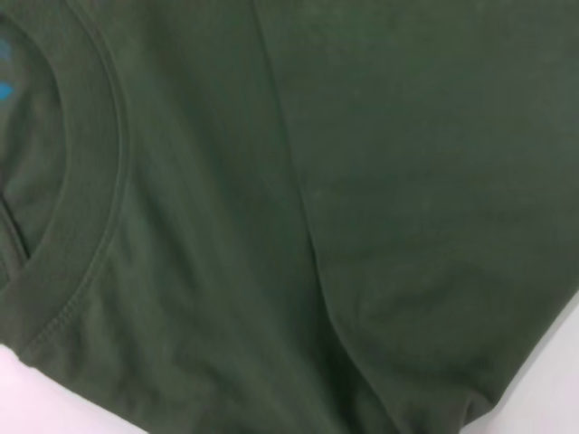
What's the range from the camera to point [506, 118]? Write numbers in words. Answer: twenty-one centimetres
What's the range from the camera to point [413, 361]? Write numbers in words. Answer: twenty centimetres
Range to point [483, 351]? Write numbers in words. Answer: twenty centimetres
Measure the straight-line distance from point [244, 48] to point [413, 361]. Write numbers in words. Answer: fourteen centimetres
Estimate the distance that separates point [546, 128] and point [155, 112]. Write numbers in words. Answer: fifteen centimetres
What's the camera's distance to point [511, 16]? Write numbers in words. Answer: twenty-two centimetres
